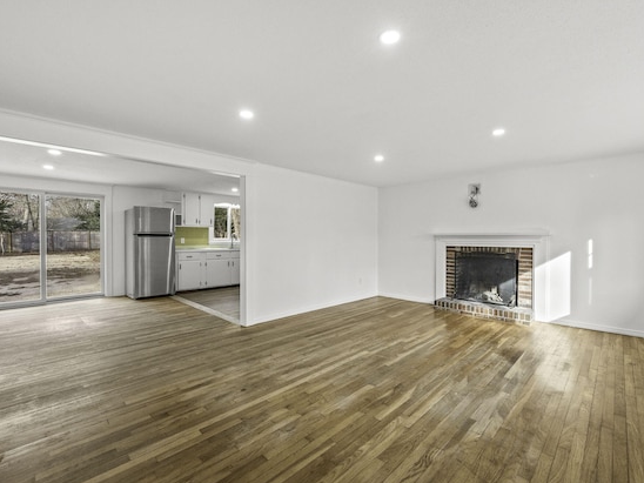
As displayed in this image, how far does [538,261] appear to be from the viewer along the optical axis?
179 inches

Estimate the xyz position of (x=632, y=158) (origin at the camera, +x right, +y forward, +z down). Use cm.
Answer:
(393, 385, -105)

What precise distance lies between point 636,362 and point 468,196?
308 centimetres

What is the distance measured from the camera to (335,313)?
17.0 ft

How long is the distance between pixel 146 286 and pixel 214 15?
6279mm

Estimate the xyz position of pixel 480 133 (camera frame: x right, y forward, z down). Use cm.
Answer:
(164, 321, -112)

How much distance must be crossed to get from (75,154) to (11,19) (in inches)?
122

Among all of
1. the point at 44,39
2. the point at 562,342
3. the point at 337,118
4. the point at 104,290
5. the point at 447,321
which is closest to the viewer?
the point at 44,39

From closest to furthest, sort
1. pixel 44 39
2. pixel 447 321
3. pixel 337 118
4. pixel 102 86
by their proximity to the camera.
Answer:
pixel 44 39, pixel 102 86, pixel 337 118, pixel 447 321

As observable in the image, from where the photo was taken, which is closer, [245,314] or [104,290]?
[245,314]

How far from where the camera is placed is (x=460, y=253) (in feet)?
17.8

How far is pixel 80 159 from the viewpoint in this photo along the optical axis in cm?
457

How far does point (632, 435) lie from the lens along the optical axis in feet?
6.34

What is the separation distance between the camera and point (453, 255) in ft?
18.0

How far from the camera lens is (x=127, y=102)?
8.61 ft

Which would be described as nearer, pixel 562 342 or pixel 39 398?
pixel 39 398

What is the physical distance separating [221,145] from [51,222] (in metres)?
4.83

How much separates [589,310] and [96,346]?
20.4 ft

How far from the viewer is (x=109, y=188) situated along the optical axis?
22.4 feet

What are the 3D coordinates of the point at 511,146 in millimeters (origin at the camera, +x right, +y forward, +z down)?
(2227, 3625, -1114)

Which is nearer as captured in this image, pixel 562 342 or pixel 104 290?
pixel 562 342

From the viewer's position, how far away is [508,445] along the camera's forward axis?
73.3 inches

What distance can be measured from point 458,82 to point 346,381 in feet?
8.18
